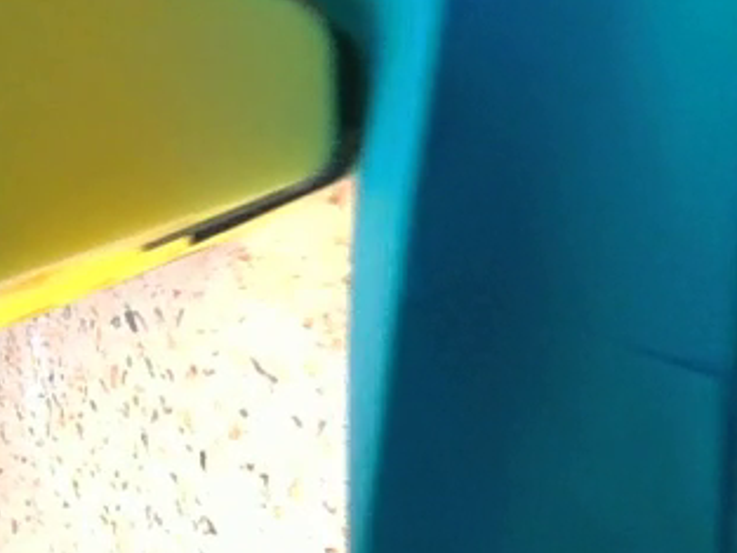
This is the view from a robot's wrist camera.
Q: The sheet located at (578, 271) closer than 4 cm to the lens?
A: nope
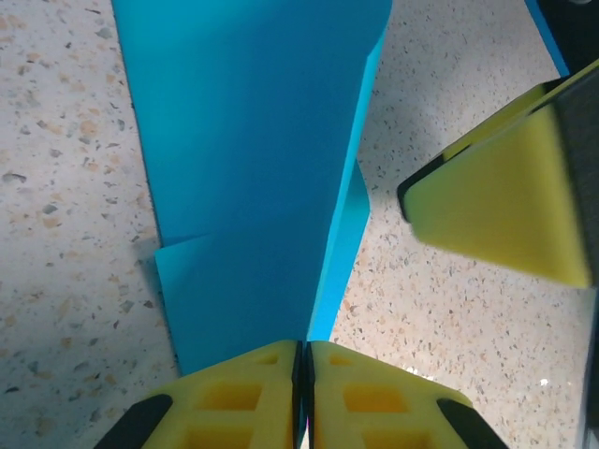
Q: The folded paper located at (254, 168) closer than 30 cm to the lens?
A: yep
